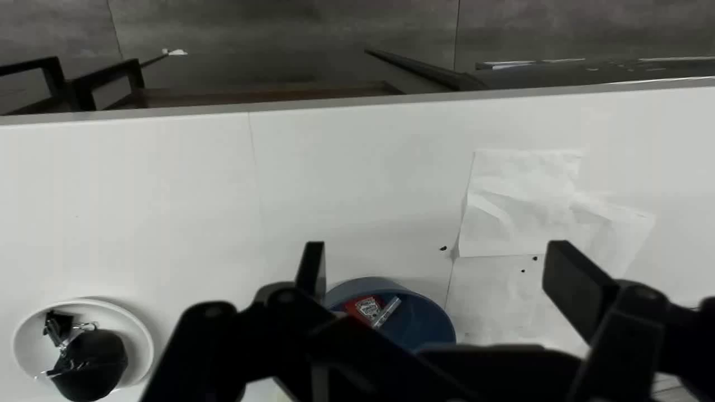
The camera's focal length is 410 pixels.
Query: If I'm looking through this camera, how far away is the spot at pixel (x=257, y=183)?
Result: The camera is separated from the spot at pixel (x=257, y=183) by 37.3cm.
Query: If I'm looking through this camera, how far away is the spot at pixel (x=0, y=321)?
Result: The camera is separated from the spot at pixel (x=0, y=321) by 38.6cm.
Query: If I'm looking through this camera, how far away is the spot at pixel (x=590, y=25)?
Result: The camera is separated from the spot at pixel (x=590, y=25) by 124.0cm.
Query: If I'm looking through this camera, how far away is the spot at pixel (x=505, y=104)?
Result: The camera is separated from the spot at pixel (x=505, y=104) by 38.0cm.
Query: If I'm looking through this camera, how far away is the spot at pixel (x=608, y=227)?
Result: The camera is separated from the spot at pixel (x=608, y=227) by 46.1cm.
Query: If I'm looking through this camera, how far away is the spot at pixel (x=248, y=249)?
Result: The camera is separated from the spot at pixel (x=248, y=249) by 40.0cm.
